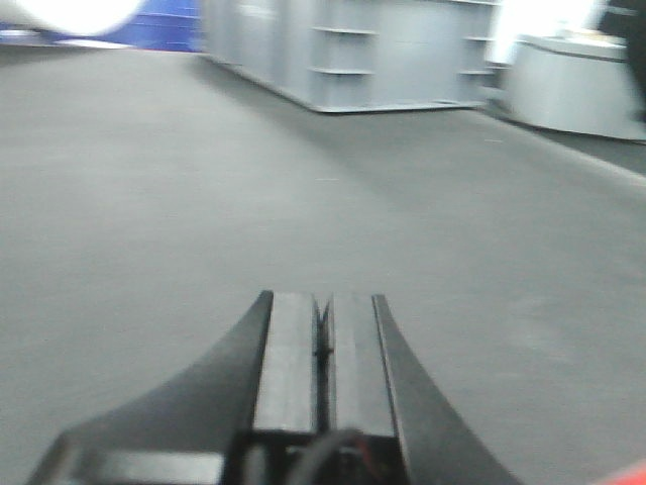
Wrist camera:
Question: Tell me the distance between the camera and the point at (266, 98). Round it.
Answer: around 0.91 meters

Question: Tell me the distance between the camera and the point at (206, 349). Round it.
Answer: around 0.30 meters

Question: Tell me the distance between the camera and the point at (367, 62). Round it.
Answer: around 0.84 meters

